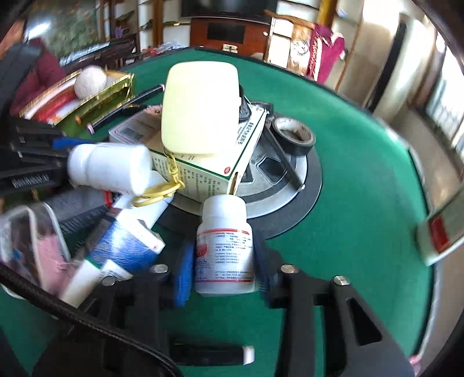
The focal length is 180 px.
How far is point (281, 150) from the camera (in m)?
0.176
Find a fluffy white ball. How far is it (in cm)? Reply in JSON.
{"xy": [90, 81], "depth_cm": 21.0}
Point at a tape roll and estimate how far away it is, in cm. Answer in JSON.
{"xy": [295, 147], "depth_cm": 18.6}
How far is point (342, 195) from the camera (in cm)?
17.3
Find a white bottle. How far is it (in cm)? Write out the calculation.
Position in the image: (224, 236)
Edge pixels: (196, 246), (252, 243)
Size in the image = √((252 − 196)² + (246 − 243)²) = 56 px
Real size ≈ 3.2 cm
Depth = focal length × real size / size in the image = 180 × 3.2 / 56 = 10.3 cm
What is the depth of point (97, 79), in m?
0.217
